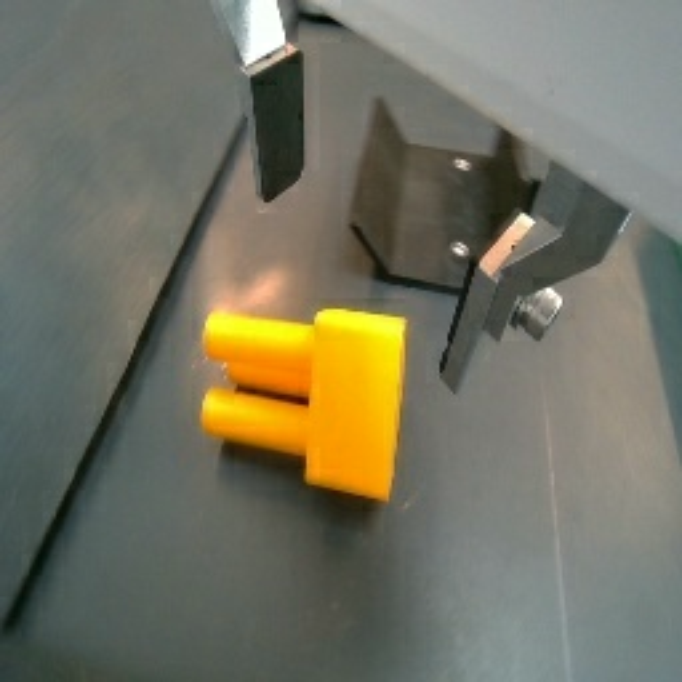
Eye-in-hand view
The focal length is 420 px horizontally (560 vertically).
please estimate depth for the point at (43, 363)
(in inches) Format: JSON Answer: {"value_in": 8.6}
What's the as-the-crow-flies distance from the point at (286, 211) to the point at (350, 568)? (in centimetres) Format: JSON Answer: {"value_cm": 20.7}
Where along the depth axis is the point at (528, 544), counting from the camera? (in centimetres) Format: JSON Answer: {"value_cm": 20.8}
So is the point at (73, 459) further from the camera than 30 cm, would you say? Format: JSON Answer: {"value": false}
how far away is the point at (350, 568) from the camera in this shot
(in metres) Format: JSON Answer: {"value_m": 0.204}
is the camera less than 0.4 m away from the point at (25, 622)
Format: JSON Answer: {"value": true}
